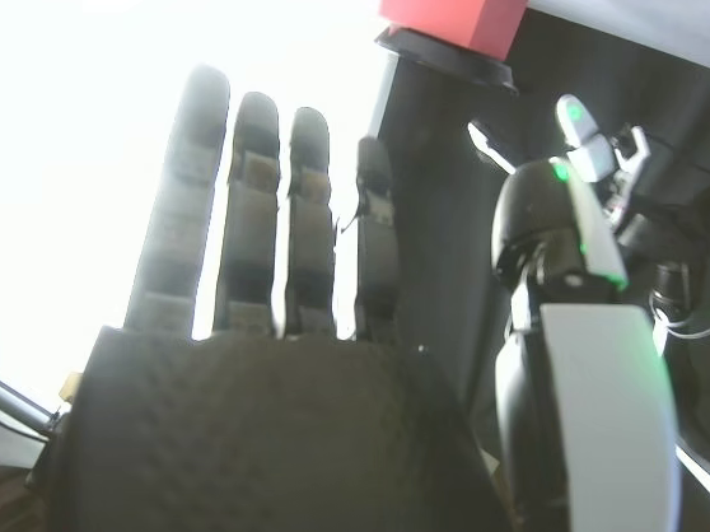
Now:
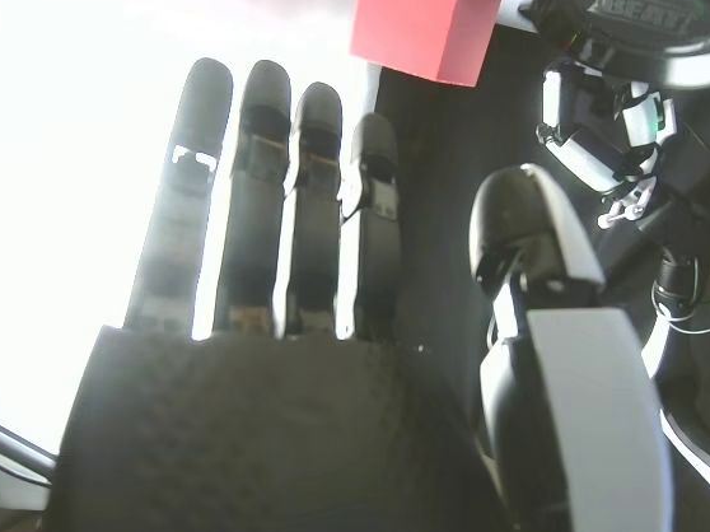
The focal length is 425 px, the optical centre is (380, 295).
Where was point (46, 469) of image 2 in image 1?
[38, 423]
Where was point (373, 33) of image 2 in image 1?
out of view
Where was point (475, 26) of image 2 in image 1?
out of view
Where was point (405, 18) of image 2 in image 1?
out of view
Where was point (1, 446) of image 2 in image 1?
out of view
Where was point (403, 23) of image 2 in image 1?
out of view
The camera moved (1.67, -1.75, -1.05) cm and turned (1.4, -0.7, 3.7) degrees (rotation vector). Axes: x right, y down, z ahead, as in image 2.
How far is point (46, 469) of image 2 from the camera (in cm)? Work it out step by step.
Match in image 1: (38, 423)
Lens distortion: too large to triangulate
Depth by eye ≈ 37.8 cm
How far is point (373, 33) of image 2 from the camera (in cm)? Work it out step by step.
Match in image 1: out of view, so can't triangulate
Depth by eye ≈ 35.7 cm
